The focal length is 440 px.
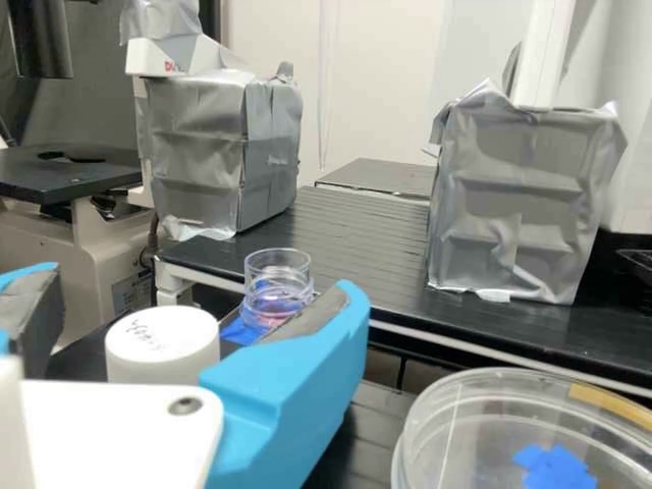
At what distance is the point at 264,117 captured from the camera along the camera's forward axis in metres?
0.346

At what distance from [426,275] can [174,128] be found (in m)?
0.218

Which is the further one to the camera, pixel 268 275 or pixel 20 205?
pixel 20 205

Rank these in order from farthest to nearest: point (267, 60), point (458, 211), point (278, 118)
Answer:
point (267, 60) > point (278, 118) > point (458, 211)

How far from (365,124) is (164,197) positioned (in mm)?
936

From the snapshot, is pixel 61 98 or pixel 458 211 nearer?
pixel 458 211

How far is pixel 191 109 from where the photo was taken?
1.086ft

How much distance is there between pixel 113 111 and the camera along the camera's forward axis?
4.078 ft

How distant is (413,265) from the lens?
0.316 metres

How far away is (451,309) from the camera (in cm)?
25.6

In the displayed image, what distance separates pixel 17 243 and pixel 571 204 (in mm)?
472

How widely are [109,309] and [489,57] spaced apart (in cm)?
44.9

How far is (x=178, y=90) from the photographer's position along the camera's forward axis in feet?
1.089

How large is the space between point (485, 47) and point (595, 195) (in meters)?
0.285

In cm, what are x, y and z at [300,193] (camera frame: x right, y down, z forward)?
(-3.3, -5.7, 48.9)

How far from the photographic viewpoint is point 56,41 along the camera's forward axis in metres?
0.413

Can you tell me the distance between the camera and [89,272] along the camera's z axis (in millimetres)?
405

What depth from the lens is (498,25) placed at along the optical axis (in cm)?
44.4

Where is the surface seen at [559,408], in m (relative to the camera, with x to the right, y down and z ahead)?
(0.076, 0.054, 0.149)

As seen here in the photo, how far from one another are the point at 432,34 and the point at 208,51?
2.911 ft

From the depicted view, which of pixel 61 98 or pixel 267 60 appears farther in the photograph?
pixel 267 60

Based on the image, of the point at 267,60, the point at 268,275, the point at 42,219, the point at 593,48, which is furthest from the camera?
the point at 267,60

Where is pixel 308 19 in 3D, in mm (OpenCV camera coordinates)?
(-59, -605, 1205)
